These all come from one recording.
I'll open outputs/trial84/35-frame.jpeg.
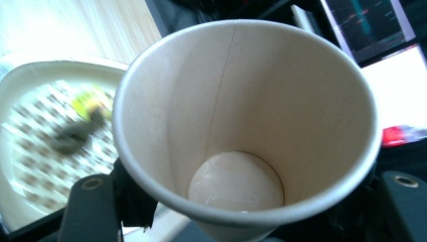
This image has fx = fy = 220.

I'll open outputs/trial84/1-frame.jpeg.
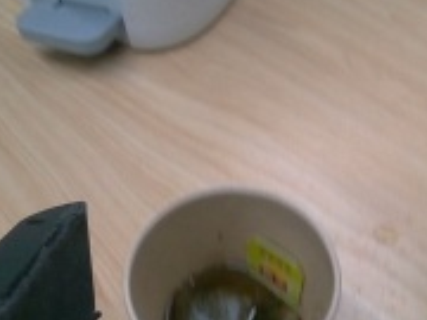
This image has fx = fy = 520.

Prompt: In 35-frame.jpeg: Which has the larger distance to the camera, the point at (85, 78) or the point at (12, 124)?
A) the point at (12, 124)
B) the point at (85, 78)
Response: B

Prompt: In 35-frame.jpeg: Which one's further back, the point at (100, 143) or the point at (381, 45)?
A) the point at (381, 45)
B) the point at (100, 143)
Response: A

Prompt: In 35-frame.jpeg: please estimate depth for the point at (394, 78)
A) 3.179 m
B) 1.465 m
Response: B

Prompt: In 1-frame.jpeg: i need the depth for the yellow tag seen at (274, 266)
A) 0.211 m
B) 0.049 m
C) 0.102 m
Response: A

